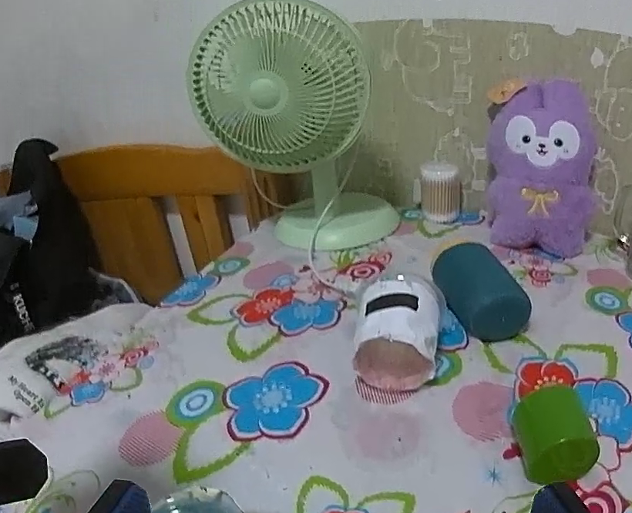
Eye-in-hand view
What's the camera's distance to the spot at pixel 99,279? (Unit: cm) 104.2
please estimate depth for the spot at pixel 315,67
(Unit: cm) 47.0
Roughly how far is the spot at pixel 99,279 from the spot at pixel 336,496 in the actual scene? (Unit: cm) 93.6
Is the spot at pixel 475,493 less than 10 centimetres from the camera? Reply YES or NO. NO
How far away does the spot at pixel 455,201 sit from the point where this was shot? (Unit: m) 0.639
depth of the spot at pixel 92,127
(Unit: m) 0.932
